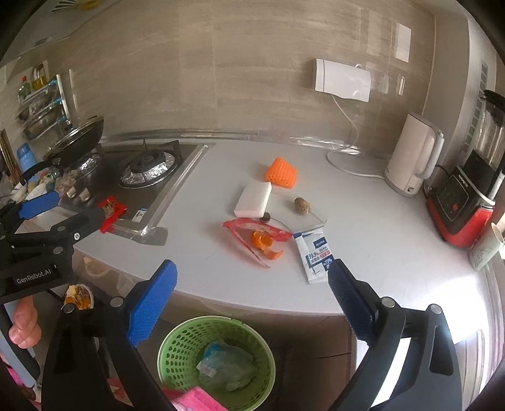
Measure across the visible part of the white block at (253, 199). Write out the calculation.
True size ≈ 6.6 cm
Edges: (240, 195), (267, 204)
Apparent size = √((267 - 240)² + (204 - 195)²) = 28 px
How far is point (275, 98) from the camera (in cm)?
59.0
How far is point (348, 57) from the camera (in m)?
0.427
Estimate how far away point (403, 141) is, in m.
0.438
